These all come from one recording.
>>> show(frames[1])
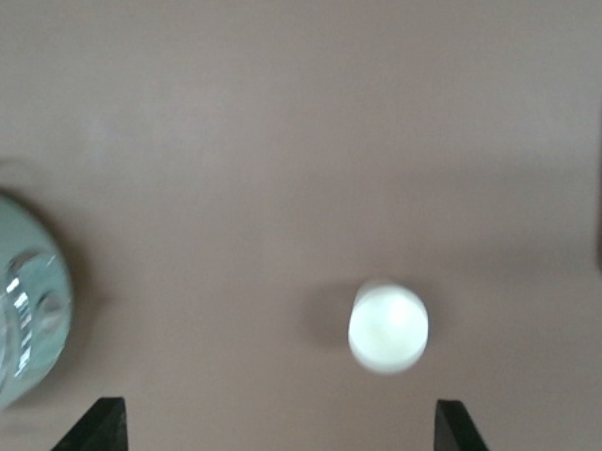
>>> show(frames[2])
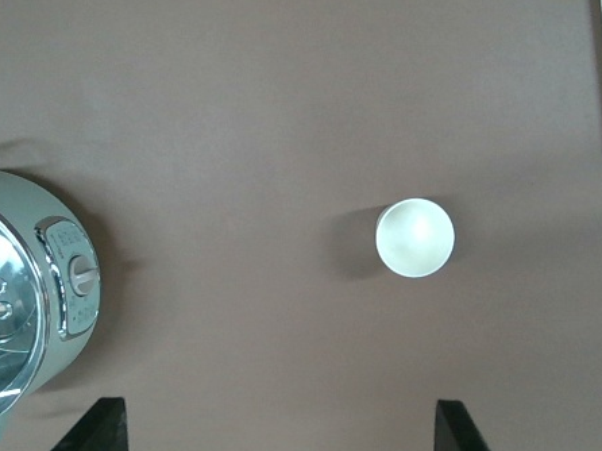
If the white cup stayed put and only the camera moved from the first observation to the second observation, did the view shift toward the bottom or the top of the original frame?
the bottom

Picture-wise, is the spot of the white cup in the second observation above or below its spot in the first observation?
above

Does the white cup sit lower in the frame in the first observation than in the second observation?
yes

